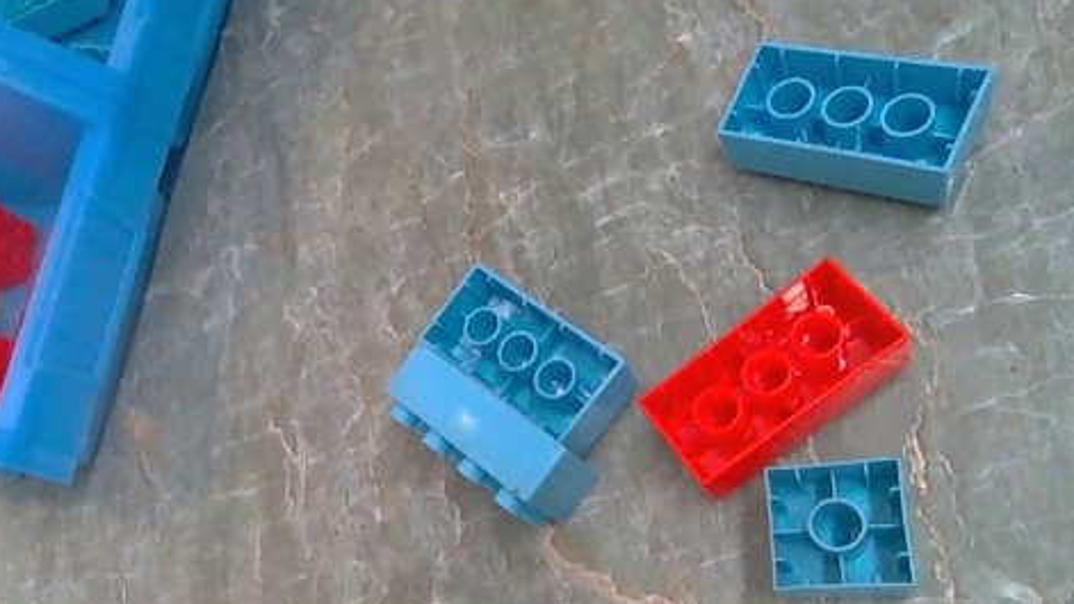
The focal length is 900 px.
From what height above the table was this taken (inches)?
The camera is at 10 in.
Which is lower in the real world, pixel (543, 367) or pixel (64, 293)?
Pixel (543, 367) is lower.
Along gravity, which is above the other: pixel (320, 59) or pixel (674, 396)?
Pixel (674, 396) is higher.
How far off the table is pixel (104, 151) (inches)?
It's 2 in up.
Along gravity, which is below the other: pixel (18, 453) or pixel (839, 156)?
It's pixel (839, 156).
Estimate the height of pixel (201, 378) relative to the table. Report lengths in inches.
It's 0 in up.
